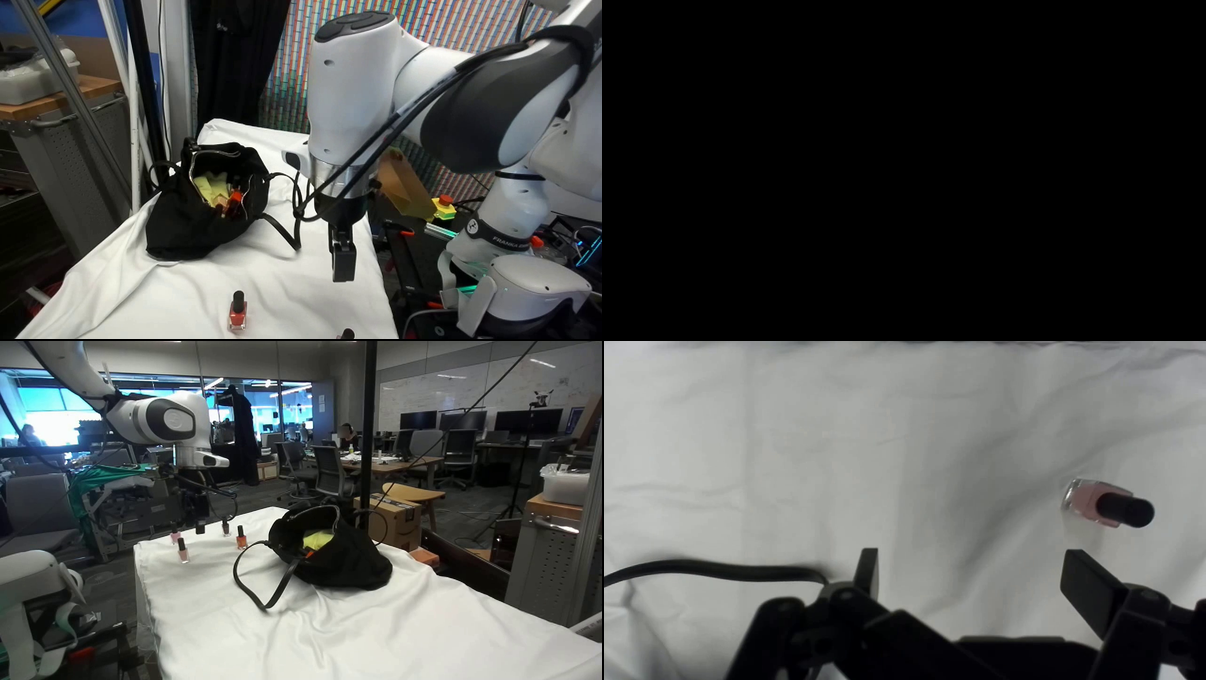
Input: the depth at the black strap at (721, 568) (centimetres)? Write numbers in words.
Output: Thirty-one centimetres.
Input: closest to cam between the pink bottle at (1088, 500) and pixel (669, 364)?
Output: The pink bottle at (1088, 500).
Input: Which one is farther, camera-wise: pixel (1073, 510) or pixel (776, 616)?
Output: Pixel (1073, 510).
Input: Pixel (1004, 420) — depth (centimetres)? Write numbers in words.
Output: Twenty-seven centimetres.
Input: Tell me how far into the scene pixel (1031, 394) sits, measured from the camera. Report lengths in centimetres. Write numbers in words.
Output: Twenty-seven centimetres.
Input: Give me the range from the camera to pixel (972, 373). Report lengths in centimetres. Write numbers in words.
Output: Twenty-seven centimetres.
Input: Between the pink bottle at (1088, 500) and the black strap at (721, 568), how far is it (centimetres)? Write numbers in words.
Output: Thirty-one centimetres.
